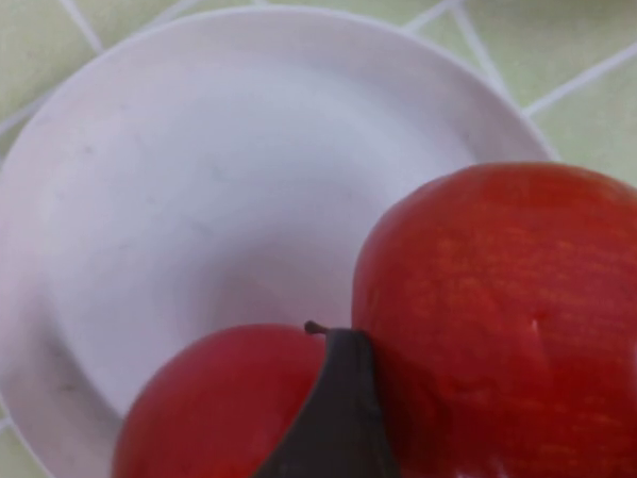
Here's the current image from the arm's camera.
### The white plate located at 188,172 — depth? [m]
0.199

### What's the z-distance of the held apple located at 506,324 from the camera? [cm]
8.8

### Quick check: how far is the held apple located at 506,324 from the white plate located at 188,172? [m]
0.133

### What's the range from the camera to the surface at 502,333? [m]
0.087

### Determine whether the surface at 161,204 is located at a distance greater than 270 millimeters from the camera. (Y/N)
N

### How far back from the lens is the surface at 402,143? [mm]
196

